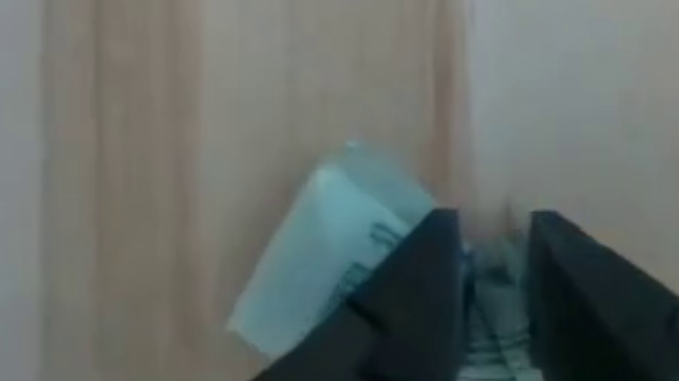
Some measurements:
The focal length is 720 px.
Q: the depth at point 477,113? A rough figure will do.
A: 10 cm
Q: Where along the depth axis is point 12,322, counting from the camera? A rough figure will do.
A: 11 cm
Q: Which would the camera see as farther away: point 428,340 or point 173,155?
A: point 173,155
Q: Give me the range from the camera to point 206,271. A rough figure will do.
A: 11 cm
